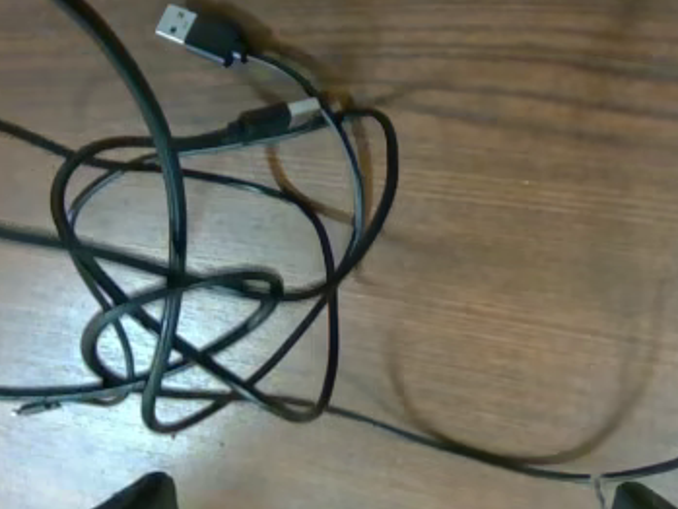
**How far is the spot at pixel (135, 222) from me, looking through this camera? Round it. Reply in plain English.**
Looks like 29 cm.

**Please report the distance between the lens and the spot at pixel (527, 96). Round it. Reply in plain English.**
21 cm, roughly.

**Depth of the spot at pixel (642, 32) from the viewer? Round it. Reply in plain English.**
Approximately 19 cm.

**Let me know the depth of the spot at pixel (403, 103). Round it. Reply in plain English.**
Around 22 cm.

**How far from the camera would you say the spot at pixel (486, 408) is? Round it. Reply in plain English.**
Looks like 25 cm.

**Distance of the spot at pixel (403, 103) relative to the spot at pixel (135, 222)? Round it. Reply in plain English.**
The distance is about 14 cm.

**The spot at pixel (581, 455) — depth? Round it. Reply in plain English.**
24 cm or so.

